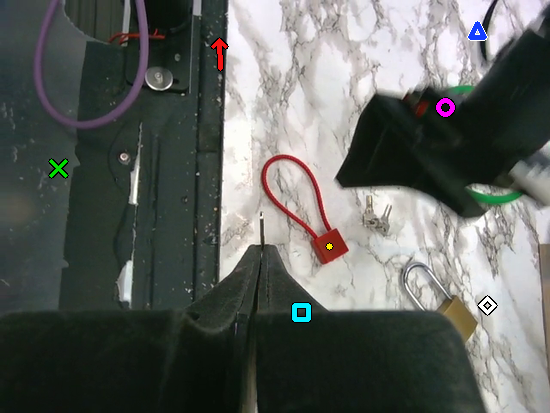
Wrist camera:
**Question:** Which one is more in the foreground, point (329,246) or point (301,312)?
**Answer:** point (301,312)

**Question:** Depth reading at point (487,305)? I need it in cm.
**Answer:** 45 centimeters

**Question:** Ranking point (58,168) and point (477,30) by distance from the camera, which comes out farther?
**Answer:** point (477,30)

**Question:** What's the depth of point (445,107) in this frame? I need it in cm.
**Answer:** 22 centimeters

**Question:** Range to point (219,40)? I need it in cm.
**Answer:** 43 centimeters

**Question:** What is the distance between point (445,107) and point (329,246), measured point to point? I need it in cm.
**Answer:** 21 centimeters

